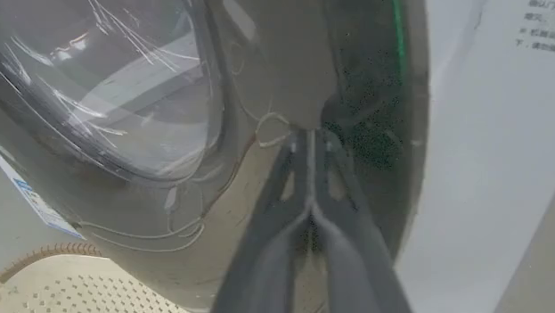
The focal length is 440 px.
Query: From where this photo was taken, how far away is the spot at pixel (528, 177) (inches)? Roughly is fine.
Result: About 10 in from the camera.
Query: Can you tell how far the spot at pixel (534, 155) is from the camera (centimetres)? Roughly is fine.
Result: About 23 cm.
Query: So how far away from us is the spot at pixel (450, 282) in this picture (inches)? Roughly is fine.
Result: I'd say 14 in.
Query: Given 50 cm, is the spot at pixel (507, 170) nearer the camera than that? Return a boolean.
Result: True
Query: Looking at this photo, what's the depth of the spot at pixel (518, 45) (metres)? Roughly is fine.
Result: The depth is 0.19 m.
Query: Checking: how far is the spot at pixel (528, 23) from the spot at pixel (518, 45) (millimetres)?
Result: The distance is about 12 mm.
